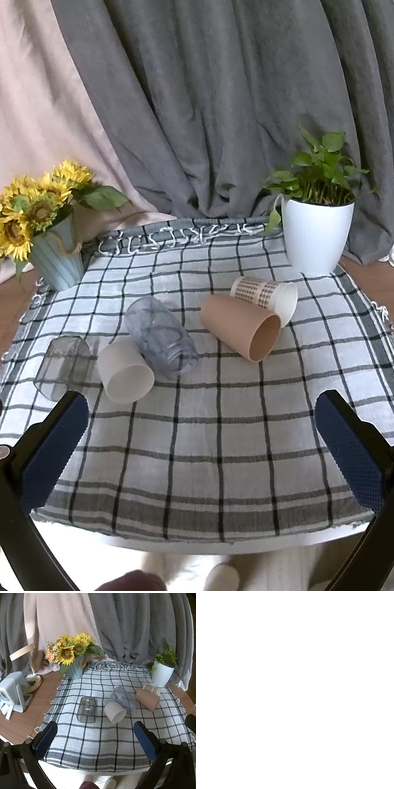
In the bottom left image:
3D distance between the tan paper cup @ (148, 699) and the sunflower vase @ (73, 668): 41.7 centimetres.
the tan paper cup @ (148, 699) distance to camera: 35.9 centimetres.
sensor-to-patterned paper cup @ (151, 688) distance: 40.9 centimetres.
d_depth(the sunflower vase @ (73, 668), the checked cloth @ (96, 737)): 21.1 centimetres.
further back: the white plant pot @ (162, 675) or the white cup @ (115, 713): The white plant pot.
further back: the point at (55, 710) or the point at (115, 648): The point at (115, 648).
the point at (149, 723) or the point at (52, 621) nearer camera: The point at (149, 723).
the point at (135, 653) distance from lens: 55.8 centimetres.
